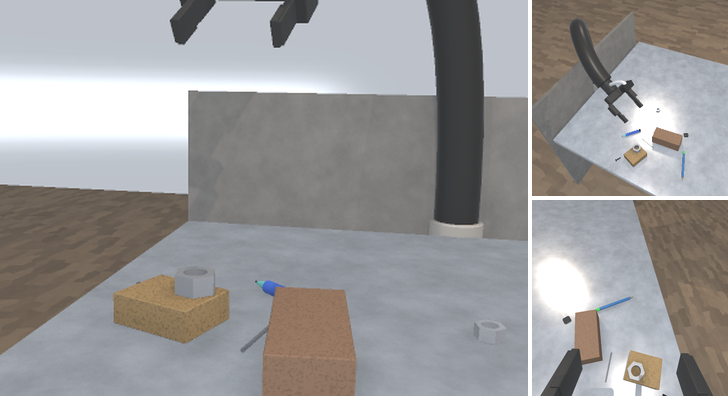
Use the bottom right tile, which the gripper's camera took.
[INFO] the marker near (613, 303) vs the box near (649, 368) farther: marker
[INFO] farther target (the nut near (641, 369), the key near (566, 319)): key
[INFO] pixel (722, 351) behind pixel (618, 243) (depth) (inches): 15
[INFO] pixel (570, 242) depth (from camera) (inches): 27
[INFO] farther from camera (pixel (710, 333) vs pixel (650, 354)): pixel (710, 333)
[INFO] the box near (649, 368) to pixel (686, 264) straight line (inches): 63
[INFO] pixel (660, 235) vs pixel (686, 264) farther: pixel (660, 235)
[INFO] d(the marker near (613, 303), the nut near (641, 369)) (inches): 9
